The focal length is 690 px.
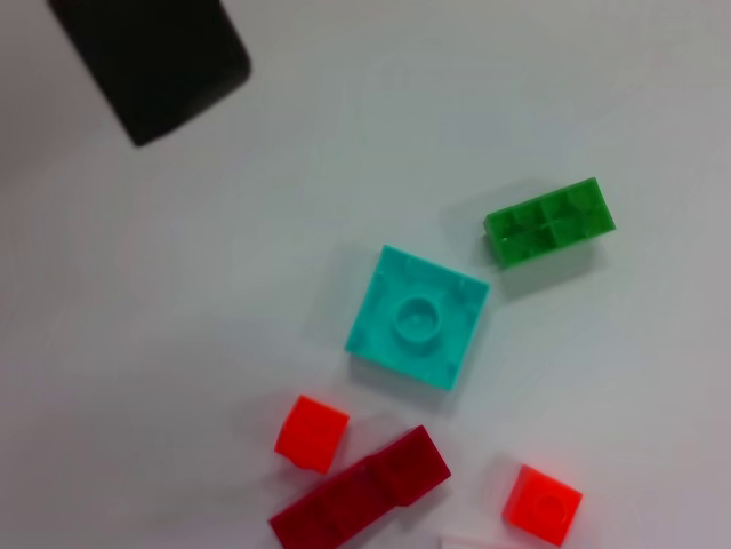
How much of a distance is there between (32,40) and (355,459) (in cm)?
15.8

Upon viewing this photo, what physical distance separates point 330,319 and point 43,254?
86 mm

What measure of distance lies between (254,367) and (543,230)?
91 millimetres

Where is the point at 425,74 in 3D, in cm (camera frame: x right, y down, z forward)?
(2.0, -6.1, 21.0)

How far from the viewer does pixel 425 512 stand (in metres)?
0.20

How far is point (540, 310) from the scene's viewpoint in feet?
0.66

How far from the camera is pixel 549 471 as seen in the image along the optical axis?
19.6 cm

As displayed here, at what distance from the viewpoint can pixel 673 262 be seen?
0.666ft

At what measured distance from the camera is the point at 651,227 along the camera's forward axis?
8.04 inches

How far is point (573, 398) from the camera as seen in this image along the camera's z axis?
0.652 feet

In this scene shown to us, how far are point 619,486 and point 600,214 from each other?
2.99 inches

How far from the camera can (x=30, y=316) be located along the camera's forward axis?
20.3cm

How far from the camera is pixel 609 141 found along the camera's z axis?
207 millimetres

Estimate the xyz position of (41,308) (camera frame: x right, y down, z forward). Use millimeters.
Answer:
(-91, 8, 204)

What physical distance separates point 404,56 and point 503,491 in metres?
0.13

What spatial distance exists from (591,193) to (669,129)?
36 millimetres

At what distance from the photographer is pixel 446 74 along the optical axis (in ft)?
0.69

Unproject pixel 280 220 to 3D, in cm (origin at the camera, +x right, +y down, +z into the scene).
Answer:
(-2.3, -1.7, 20.6)
